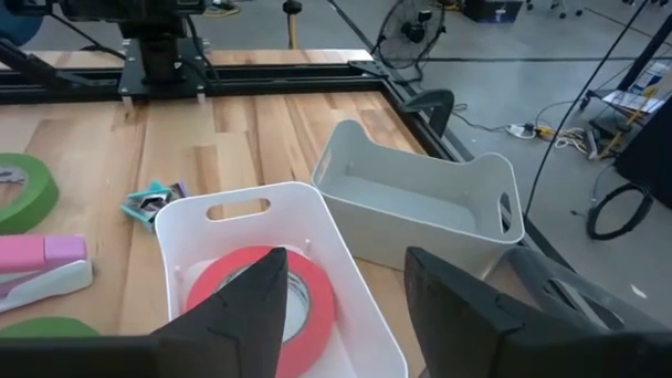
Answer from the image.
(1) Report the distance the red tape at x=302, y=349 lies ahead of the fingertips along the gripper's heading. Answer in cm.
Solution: 11.9 centimetres
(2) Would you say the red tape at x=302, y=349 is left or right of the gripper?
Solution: left
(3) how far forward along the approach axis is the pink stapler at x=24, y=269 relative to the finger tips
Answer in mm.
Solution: 143 millimetres
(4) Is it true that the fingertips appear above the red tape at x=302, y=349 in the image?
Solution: yes
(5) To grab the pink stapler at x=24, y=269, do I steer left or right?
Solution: left
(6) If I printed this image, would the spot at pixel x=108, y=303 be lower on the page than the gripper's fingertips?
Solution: yes
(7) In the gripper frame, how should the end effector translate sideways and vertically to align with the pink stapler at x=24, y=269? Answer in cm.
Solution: 23.7 centimetres to the left, 9.1 centimetres down
